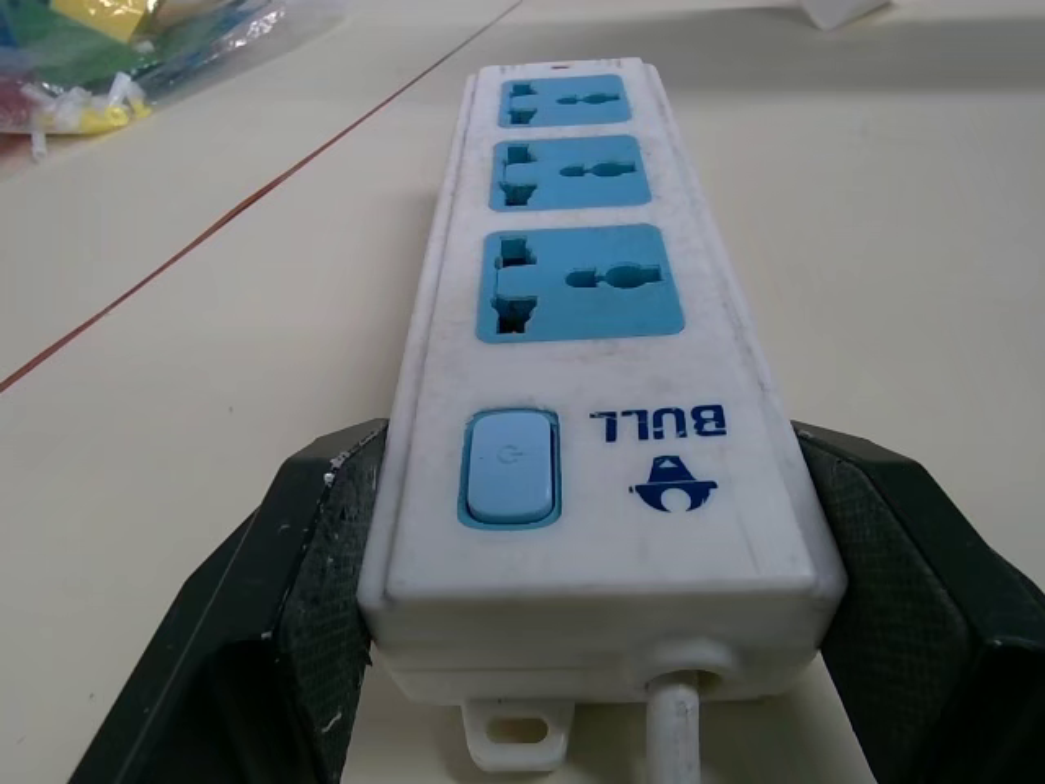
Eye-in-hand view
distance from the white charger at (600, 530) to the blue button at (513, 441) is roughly 17 millimeters
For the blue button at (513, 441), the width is 11 millimeters.
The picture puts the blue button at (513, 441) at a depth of 85 millimeters.
